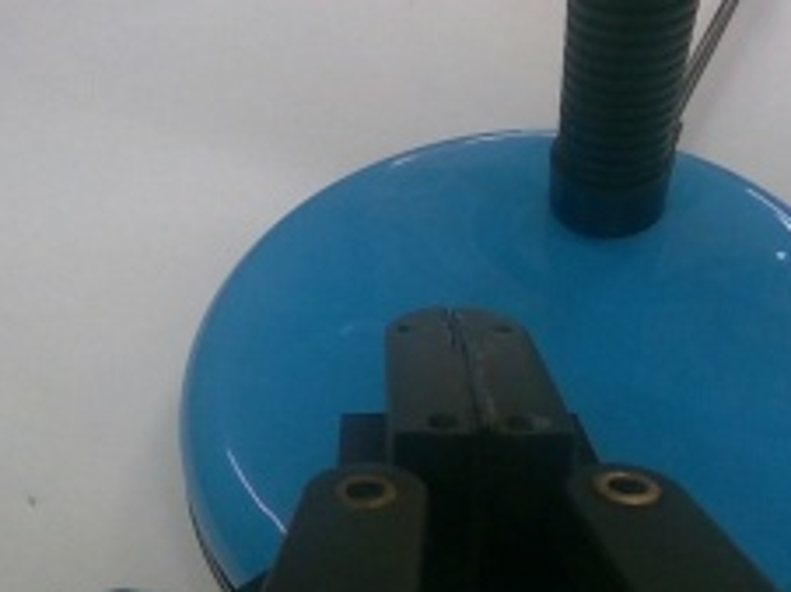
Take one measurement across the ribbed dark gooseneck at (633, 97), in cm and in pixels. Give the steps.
Actual size: about 2.1 cm
Opposite edges: (560, 91), (679, 102)
Apparent size = sqrt((679 - 560)^2 + (102 - 91)^2) = 120 px
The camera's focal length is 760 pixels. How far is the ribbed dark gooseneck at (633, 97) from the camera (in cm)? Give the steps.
Depth = focal length * actual size / apparent size = 760 * 2.1 / 120 = 13.3 cm
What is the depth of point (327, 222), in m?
0.167
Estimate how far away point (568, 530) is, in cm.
7.3
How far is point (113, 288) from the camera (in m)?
0.198
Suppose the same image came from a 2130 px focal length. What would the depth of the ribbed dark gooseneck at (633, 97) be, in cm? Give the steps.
Depth = focal length * actual size / apparent size = 2130 * 2.1 / 120 = 37.3 cm
